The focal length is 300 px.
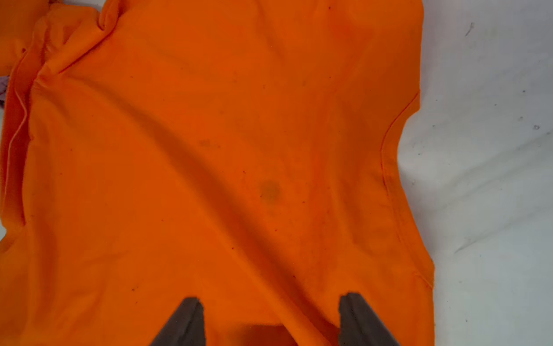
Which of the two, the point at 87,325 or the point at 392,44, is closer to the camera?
the point at 392,44

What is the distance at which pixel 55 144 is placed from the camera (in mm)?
357

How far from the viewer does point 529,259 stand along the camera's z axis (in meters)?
0.232

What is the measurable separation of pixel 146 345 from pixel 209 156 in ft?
0.620

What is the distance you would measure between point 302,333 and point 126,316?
0.630 ft

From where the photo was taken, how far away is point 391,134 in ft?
0.842

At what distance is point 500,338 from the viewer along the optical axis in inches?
9.27

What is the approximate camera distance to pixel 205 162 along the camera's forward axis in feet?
1.005

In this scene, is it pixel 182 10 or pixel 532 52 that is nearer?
pixel 532 52

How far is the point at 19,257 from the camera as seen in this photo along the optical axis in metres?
0.355

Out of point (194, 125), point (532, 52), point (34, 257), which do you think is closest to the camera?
point (532, 52)

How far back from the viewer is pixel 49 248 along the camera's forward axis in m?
0.345

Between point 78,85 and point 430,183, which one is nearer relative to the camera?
point 430,183

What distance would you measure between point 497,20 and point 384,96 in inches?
4.33

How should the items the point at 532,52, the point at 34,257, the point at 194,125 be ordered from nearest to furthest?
the point at 532,52 → the point at 194,125 → the point at 34,257

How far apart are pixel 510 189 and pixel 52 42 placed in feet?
1.646

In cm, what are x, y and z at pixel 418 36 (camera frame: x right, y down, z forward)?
(11.7, -10.6, 23.9)

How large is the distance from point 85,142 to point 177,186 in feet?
0.476

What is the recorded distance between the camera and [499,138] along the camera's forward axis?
0.241m

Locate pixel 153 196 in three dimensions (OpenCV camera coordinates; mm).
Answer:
(-134, 22, 321)

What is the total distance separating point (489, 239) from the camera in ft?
0.788

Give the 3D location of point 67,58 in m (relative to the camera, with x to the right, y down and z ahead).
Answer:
(-0.258, -0.132, 0.346)

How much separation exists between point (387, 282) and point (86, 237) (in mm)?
322
